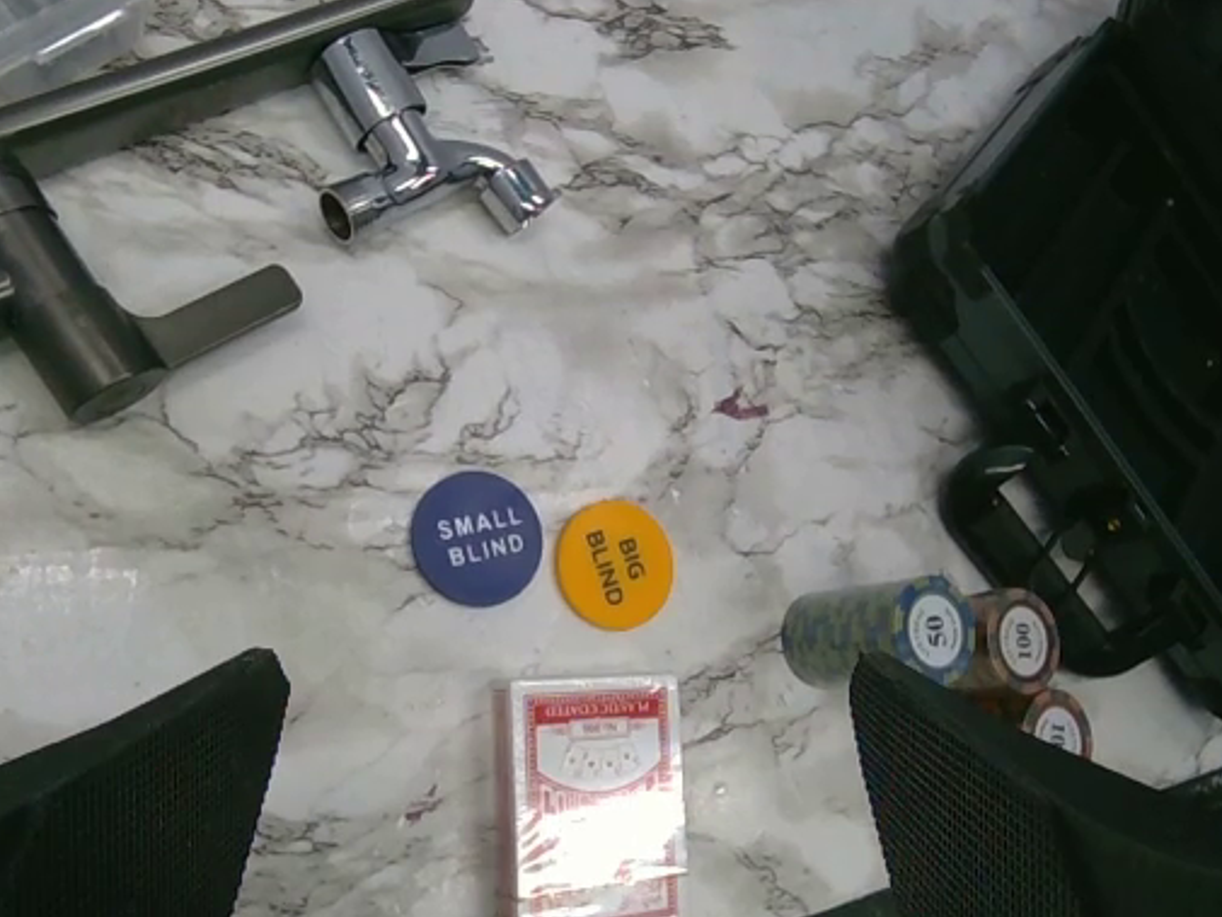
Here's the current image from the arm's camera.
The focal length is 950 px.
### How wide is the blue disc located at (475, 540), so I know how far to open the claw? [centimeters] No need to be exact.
5 centimeters

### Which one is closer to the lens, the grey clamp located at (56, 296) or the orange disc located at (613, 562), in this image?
the grey clamp

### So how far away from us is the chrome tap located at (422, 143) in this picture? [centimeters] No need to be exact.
32 centimeters

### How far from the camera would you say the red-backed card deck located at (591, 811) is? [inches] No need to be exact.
13 inches

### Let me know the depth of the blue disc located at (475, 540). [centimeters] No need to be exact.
33 centimeters

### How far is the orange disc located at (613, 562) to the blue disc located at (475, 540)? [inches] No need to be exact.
2 inches

